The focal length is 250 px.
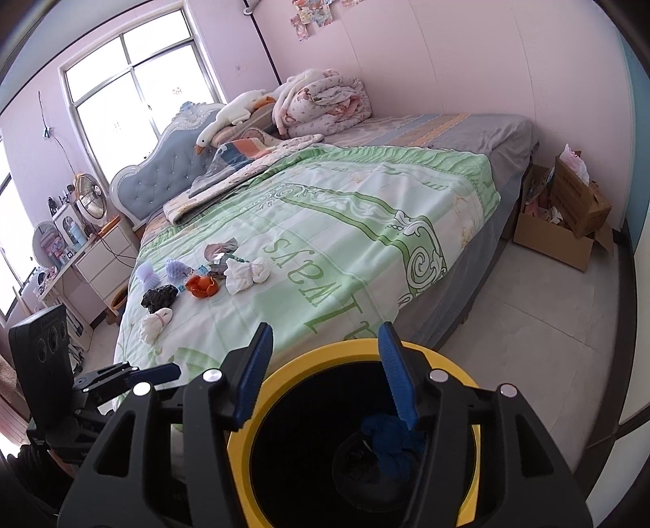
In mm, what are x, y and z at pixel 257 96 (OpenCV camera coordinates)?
(-602, -1455, 1752)

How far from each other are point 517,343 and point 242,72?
302.2 centimetres

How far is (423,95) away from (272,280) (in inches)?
61.05

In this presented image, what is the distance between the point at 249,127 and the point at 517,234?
188.4 centimetres

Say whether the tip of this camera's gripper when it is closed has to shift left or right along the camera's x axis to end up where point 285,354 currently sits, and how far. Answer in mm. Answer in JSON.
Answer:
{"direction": "left", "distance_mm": 54}

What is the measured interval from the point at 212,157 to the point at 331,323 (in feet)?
7.271

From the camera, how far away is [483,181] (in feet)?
1.674

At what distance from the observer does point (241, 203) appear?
2.780 feet

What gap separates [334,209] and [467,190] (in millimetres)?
305

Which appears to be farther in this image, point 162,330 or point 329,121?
point 329,121

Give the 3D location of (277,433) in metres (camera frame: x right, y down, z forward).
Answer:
(-0.063, 0.216, 0.260)

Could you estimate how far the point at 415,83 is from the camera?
1216 millimetres

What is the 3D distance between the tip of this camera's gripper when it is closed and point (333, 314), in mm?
203

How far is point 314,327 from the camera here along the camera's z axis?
31.8 cm

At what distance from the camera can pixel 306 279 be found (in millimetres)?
397

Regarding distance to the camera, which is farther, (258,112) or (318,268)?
(258,112)

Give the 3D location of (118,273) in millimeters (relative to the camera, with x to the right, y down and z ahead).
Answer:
(-1752, 85, 1558)

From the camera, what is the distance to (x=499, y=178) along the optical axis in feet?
1.898

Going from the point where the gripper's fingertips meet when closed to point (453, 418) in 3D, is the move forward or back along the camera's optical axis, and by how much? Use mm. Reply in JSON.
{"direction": "back", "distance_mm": 74}

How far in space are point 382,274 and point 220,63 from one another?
2743 mm

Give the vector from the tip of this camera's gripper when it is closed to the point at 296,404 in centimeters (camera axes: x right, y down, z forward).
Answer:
(-3.9, 13.8, 14.5)

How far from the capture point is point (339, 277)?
0.383 meters

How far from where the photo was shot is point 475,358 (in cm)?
67.0

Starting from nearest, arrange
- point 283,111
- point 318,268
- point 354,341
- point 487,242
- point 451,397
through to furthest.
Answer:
1. point 451,397
2. point 354,341
3. point 318,268
4. point 487,242
5. point 283,111

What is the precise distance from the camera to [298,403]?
0.902ft

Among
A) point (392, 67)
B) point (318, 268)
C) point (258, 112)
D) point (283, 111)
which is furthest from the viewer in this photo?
point (258, 112)

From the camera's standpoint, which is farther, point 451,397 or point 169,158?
point 169,158
